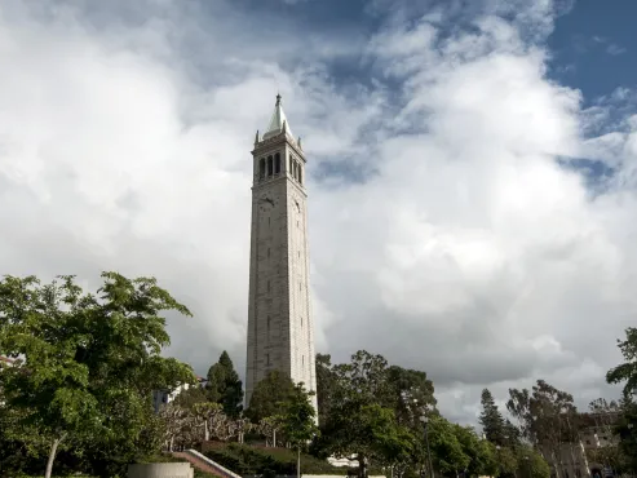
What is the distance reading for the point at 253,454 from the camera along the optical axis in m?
40.6

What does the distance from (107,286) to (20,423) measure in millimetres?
5187

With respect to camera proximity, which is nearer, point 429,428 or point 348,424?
point 348,424

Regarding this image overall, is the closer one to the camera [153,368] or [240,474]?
[153,368]

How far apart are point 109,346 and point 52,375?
2.59 metres

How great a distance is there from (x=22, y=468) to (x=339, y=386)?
25530 millimetres

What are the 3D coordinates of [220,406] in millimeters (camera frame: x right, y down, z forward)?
(-9393, 15955, 47412)

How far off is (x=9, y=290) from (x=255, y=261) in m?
55.3

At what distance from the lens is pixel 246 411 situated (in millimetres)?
53597

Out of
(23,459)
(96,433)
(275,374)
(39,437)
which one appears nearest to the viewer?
(96,433)

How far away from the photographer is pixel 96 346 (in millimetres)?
17249

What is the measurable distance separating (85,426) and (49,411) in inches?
62.0

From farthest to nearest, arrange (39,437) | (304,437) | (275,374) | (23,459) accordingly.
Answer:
1. (275,374)
2. (304,437)
3. (23,459)
4. (39,437)

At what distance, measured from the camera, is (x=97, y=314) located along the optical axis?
17297 millimetres

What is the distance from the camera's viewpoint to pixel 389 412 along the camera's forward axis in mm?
39439

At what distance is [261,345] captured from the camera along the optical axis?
6583 cm

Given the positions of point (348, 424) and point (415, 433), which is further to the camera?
point (415, 433)

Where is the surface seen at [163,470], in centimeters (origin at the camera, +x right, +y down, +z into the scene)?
(-842, 1258, 2686)

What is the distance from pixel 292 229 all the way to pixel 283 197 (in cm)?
510

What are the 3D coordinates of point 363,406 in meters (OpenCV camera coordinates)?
(3.56, 13.30, 39.93)

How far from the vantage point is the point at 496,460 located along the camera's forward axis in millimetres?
70167

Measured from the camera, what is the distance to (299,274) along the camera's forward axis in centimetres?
7194

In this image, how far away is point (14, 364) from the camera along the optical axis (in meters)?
16.3
